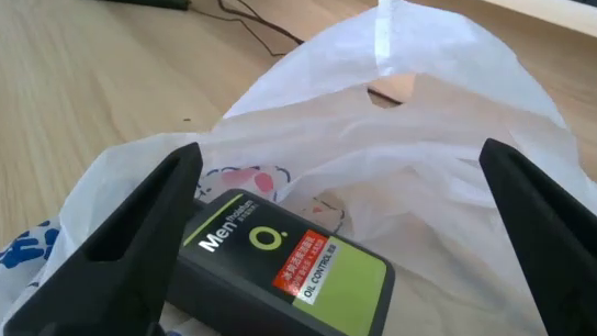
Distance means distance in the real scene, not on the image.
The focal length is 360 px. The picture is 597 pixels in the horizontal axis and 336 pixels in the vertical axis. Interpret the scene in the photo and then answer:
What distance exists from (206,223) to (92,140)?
0.494ft

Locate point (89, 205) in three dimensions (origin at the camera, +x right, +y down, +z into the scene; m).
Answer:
(-0.083, 0.015, 0.148)

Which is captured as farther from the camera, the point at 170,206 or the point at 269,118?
the point at 269,118

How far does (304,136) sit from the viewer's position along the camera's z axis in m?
0.220

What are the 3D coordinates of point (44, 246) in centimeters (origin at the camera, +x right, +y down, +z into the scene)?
(-10.0, 3.1, 14.7)

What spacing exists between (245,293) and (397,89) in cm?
43.0

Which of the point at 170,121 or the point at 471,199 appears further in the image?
the point at 170,121

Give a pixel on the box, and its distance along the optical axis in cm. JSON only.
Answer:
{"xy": [286, 271], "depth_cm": 15.5}

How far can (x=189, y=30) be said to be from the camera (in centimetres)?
55.6

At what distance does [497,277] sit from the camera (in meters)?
0.217

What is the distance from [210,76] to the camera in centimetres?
42.8

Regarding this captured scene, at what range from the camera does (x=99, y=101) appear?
1.018 feet

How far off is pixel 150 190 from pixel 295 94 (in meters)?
0.132

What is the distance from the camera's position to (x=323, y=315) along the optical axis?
143 millimetres

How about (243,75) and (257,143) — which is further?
(243,75)

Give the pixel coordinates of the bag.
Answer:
(429,81)

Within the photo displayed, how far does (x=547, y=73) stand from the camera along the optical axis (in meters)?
0.351

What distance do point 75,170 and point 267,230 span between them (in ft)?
0.469

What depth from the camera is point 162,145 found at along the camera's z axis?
0.652ft
